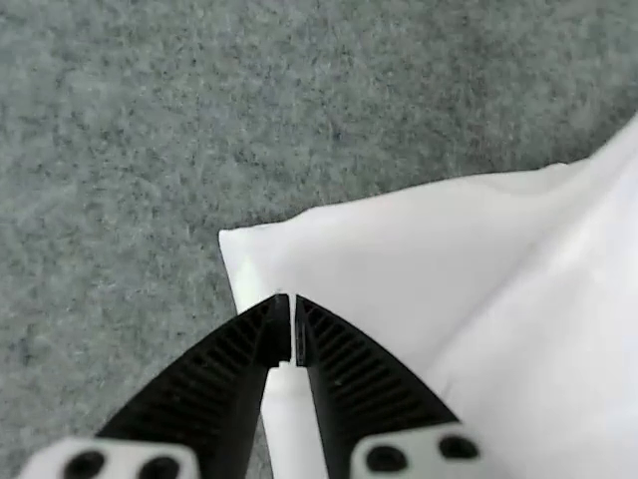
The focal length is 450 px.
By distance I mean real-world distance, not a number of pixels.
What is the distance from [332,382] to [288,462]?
0.09m

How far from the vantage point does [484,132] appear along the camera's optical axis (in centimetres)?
18.4

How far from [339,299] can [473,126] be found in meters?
0.09

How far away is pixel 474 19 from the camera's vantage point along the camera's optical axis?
7.38 inches

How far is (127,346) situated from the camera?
6.41 inches

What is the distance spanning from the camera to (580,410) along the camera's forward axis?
17.6 centimetres

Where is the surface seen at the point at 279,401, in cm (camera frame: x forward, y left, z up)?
(16.7, 1.0, -6.1)

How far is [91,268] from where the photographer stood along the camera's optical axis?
16.3 cm

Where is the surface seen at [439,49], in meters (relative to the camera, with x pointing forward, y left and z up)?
(0.185, -0.054, 0.075)

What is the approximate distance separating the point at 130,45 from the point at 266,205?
0.257ft

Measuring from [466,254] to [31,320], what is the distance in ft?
0.53

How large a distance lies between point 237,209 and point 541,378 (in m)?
0.13

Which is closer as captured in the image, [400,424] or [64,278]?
[400,424]

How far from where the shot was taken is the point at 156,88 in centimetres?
17.1

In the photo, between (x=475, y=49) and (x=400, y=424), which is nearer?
(x=400, y=424)

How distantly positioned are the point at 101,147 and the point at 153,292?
57 millimetres

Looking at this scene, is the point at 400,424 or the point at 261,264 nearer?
the point at 400,424

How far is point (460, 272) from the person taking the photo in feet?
0.58

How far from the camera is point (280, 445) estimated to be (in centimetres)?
16.6

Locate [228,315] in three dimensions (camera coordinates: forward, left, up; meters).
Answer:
(0.168, 0.029, -0.030)

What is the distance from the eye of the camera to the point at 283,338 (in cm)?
12.0
